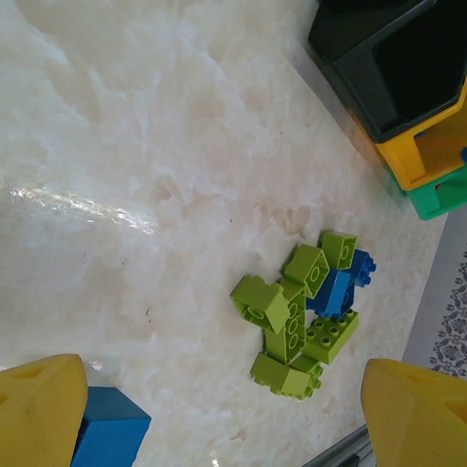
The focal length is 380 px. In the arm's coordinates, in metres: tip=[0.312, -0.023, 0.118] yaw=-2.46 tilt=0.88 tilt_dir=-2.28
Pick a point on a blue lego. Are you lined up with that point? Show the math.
Blue lego: at (326, 305)
Going straight down, the gripper lands at: (31, 266)
Gap right in the image ≈ 0.220 m
Gap up in the image ≈ -0.096 m
Image right, in the arm's axes = (cos(yaw), sin(yaw)) = (cos(-2.46), sin(-2.46)) = (-0.777, -0.630)
Image up, in the arm's axes = (-sin(yaw), cos(yaw)) = (0.630, -0.777)
Move = gap right · image right + gap up · image up = 0.220 · (-0.777, -0.630) + (-0.096) · (0.630, -0.777) = (-0.231, -0.064) m
New position = tip + move = (0.312, -0.023) + (-0.231, -0.064) = (0.081, -0.087) m
Distance to move = √((-0.231)² + (-0.064)²) = 0.240 m
Lined up (within 0.02 m)? 0.240 ≥ 0.02, so no
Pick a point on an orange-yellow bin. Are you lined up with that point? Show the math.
Orange-yellow bin: at (420, 160)
Going straight down, the gripper lands at: (31, 266)
Gap right in the image ≈ 0.361 m
Gap up in the image ≈ 0.016 m
Image right, in the arm's axes = (cos(yaw), sin(yaw)) = (cos(-2.46), sin(-2.46)) = (-0.777, -0.630)
Image up, in the arm's axes = (-sin(yaw), cos(yaw)) = (0.630, -0.777)
Move = gap right · image right + gap up · image up = 0.361 · (-0.777, -0.630) + 0.016 · (0.630, -0.777) = (-0.270, -0.240) m
New position = tip + move = (0.312, -0.023) + (-0.270, -0.240) = (0.042, -0.263) m
Distance to move = √((-0.270)² + (-0.240)²) = 0.361 m
Lined up (within 0.02 m)? 0.361 ≥ 0.02, so no
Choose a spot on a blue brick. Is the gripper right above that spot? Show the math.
Blue brick: at (362, 267)
Going straight down, the gripper lands at: (31, 266)
Gap right in the image ≈ 0.323 m
Gap up in the image ≈ -0.096 m
Image right, in the arm's axes = (cos(yaw), sin(yaw)) = (cos(-2.46), sin(-2.46)) = (-0.777, -0.630)
Image up, in the arm's axes = (-sin(yaw), cos(yaw)) = (0.630, -0.777)
Move = gap right · image right + gap up · image up = 0.323 · (-0.777, -0.630) + (-0.096) · (0.630, -0.777) = (-0.311, -0.129) m
New position = tip + move = (0.312, -0.023) + (-0.311, -0.129) = (0.001, -0.152) m
Distance to move = √((-0.311)² + (-0.129)²) = 0.337 m
Lined up (within 0.02 m)? 0.337 ≥ 0.02, so no
